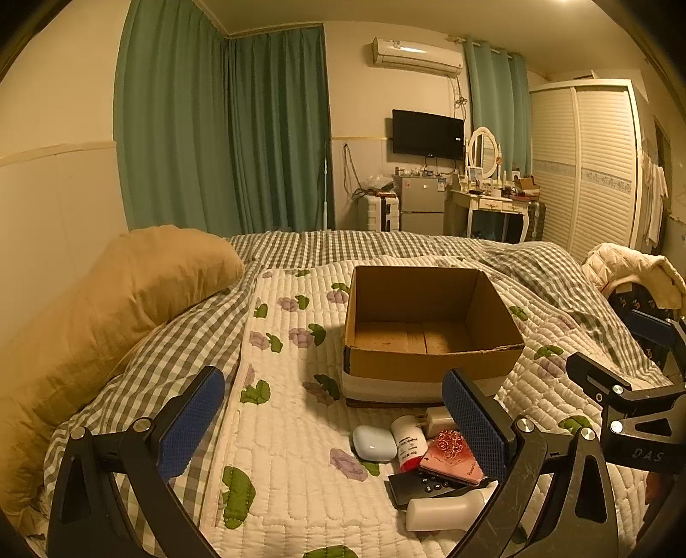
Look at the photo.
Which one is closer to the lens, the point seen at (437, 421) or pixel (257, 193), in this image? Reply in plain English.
Of the point seen at (437, 421) and pixel (257, 193), the camera is closer to the point seen at (437, 421).

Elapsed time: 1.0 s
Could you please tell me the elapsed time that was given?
The elapsed time given is 1.0 s.

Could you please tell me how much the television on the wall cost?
I can't tell the television's price from a photo.

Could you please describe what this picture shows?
A bedroom is seen from behind a gripper, with an open cardboard box and a group of small items on a quilted floral cover over a checked bedspread.

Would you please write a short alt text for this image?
Open cardboard box and small items on a bed, viewed between two gripper jaws.

